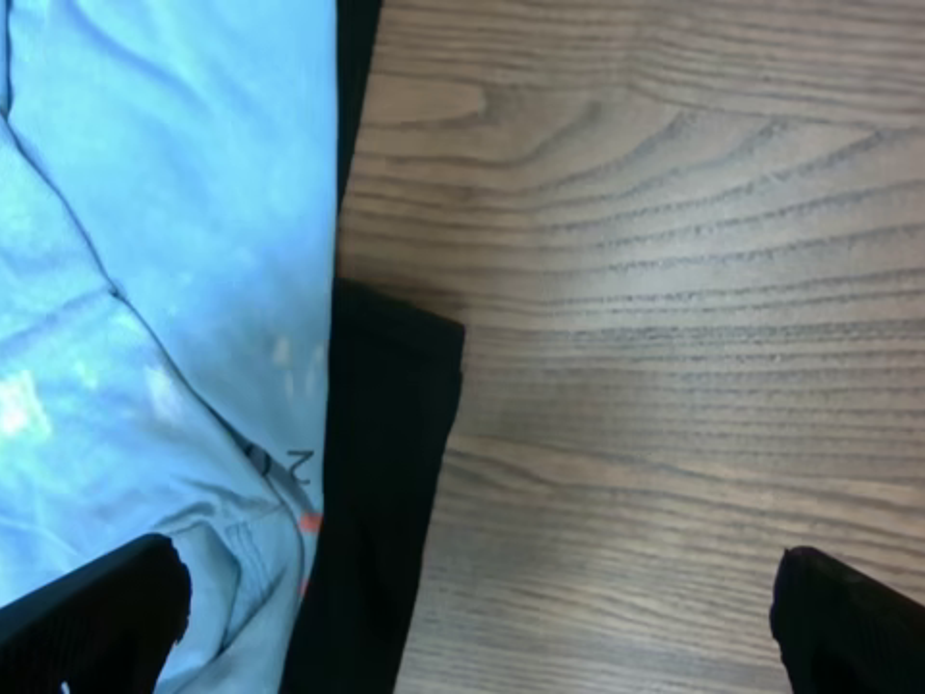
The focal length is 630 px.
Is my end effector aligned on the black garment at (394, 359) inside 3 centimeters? Nope
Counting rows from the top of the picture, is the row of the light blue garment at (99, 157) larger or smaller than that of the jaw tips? Smaller
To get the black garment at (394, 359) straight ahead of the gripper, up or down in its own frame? Down
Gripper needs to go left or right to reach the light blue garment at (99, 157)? Left
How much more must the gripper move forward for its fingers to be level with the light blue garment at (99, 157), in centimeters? Approximately 14.8 centimeters
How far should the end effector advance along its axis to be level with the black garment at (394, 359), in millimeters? Approximately 127 millimeters
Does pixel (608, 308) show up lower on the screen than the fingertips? Nope
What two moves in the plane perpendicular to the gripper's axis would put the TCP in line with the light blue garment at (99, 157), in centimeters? Left by 13.0 centimeters; up by 3.8 centimeters
